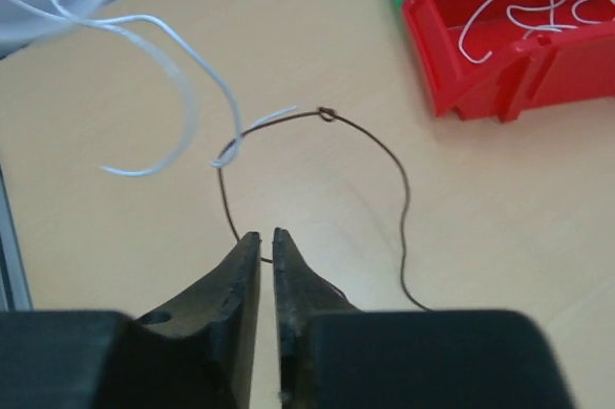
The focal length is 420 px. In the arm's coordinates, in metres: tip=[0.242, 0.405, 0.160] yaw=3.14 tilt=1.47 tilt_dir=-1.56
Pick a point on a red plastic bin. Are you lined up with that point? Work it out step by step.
Red plastic bin: pixel (550, 68)
Where the gripper would land, going straight down: (310, 337)
Offset right in the image ≈ 0.164 m
Offset up in the image ≈ 0.134 m
Image right, in the arm's axes = (cos(yaw), sin(yaw)) = (cos(3.14), sin(3.14)) = (-1.000, 0.002)
Image up, in the arm's axes = (-sin(yaw), cos(yaw)) = (-0.002, -1.000)
Move = offset right × image right + offset up × image up = 0.164 × (-1.000, 0.002) + 0.134 × (-0.002, -1.000) = (-0.164, -0.134) m
Target = tip + move = (0.242, 0.405) + (-0.164, -0.134) = (0.078, 0.271) m
Distance to move = √((-0.164)² + (-0.134)²) = 0.212 m
Lined up (within 0.02 m)? 0.212 ≥ 0.02, so no
